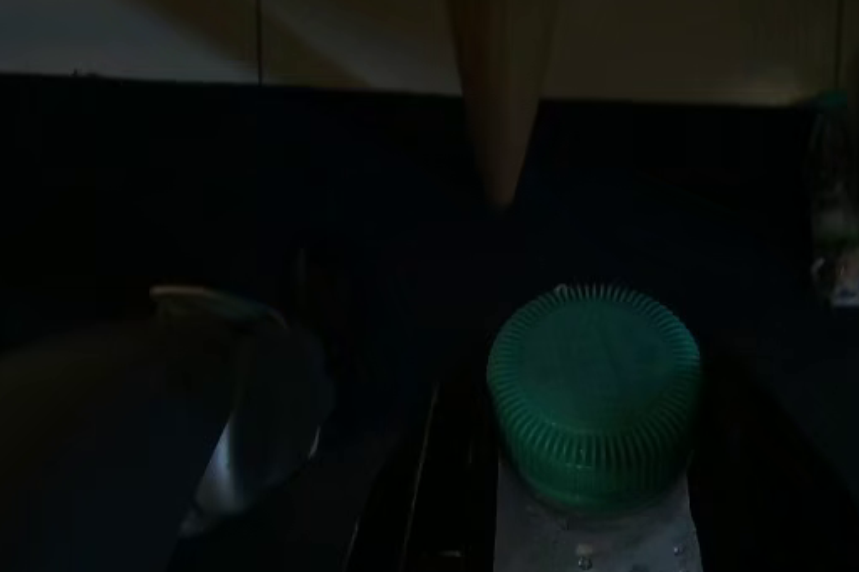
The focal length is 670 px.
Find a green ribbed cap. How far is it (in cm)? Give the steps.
Position in the image: (594, 366)
Opposite edges: (568, 506), (612, 288)
Span in pixels = √((612 - 568)² + (506 - 288)²) = 222 px
True span ≈ 2.9 cm
Distance from the camera = focal length · true span / span in pixels = 670 · 2.9 / 222 = 8.8 cm
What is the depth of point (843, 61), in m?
0.629
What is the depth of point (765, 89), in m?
0.618
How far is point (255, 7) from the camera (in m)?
0.576
